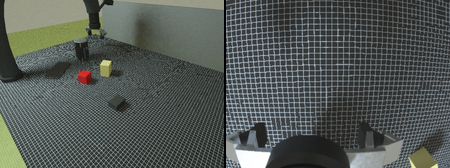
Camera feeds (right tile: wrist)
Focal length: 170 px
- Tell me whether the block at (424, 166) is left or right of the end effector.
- Right, judging by the image.
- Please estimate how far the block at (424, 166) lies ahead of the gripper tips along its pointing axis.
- Roughly 5.2 centimetres ahead of the tips.
